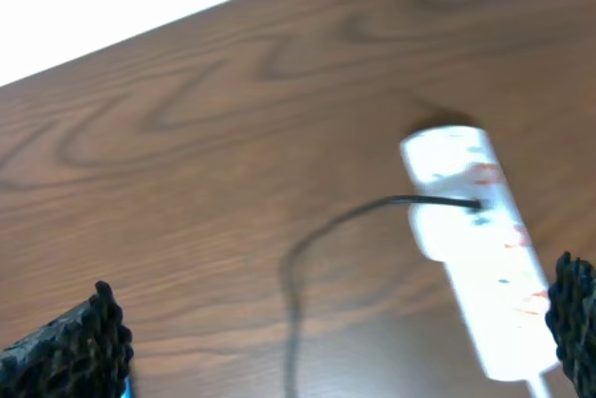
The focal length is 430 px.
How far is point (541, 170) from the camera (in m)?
0.378
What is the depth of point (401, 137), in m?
0.404
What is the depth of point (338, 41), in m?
0.434
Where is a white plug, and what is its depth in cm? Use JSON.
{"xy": [477, 240], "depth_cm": 32.3}
